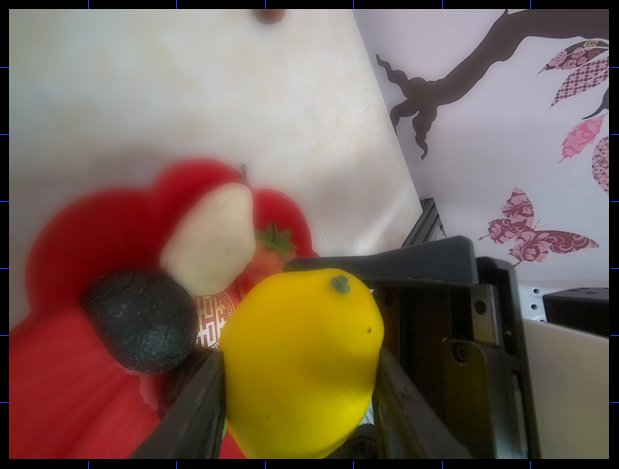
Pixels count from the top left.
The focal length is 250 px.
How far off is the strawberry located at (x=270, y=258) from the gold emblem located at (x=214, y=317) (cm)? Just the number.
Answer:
8
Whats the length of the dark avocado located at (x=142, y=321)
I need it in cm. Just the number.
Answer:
8
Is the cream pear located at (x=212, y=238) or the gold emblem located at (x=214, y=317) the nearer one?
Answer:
cream pear
